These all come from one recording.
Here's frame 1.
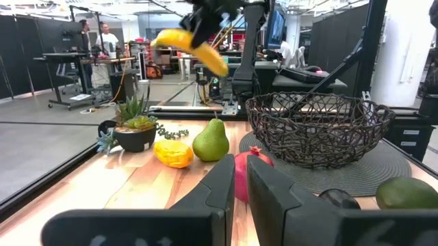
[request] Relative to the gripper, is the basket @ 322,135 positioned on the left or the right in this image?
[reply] right
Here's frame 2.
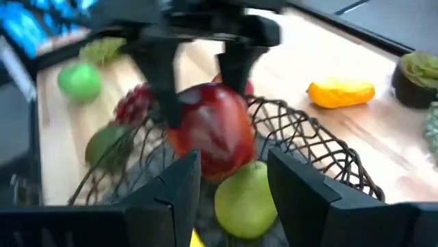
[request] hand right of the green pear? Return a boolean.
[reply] false
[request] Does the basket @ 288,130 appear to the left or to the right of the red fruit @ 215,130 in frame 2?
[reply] right
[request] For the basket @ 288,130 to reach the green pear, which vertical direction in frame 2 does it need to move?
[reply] down
